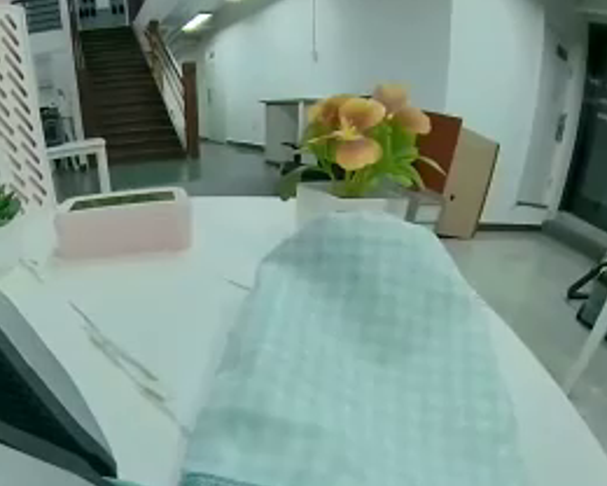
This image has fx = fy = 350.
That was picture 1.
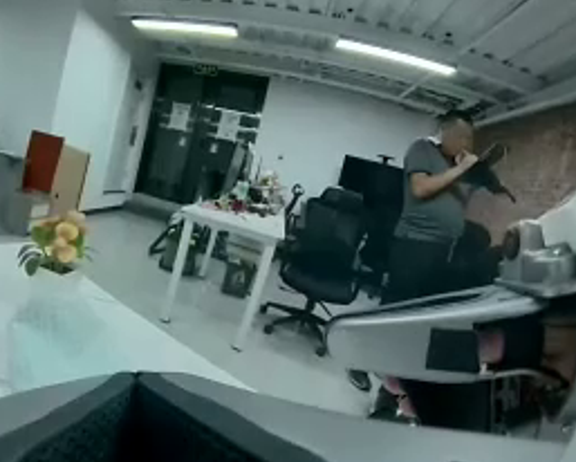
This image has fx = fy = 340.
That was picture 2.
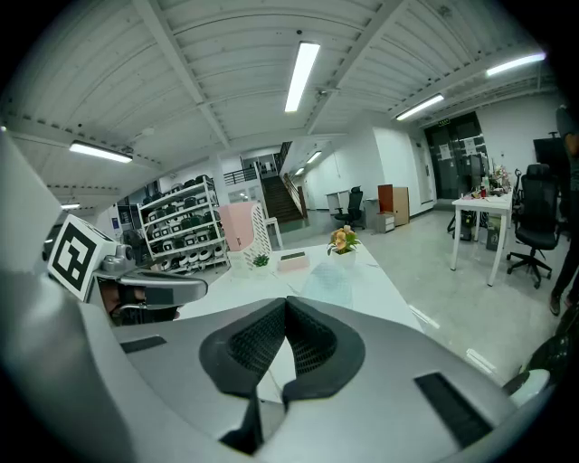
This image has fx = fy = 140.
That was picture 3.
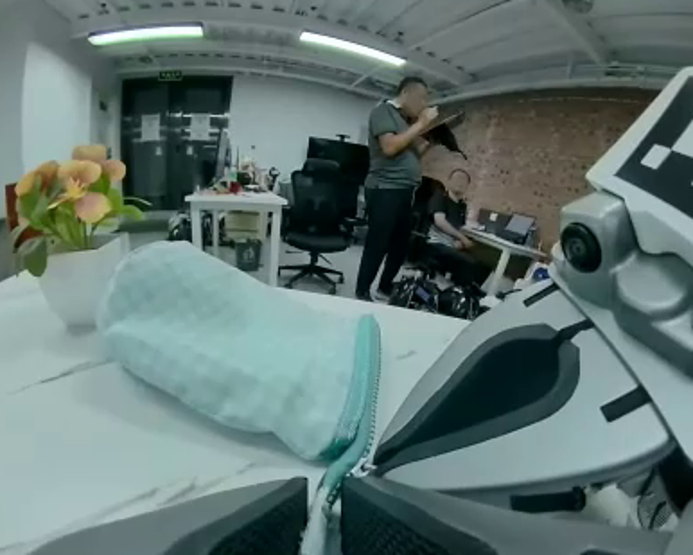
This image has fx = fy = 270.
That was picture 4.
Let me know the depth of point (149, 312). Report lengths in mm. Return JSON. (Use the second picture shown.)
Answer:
{"answer_mm": 2053}
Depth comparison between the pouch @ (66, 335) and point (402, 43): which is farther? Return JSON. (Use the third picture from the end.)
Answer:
{"answer": "point (402, 43)"}
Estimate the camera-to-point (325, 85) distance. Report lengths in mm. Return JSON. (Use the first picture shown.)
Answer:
{"answer_mm": 3956}
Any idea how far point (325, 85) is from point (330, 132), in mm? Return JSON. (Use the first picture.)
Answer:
{"answer_mm": 3998}
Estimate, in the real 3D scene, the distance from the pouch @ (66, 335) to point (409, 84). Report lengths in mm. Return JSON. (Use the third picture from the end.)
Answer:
{"answer_mm": 4828}
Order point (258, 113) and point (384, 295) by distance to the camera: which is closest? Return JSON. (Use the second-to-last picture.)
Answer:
{"answer": "point (384, 295)"}
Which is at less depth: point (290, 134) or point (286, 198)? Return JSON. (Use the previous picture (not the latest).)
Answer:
{"answer": "point (290, 134)"}
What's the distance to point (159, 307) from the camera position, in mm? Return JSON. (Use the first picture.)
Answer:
{"answer_mm": 230}
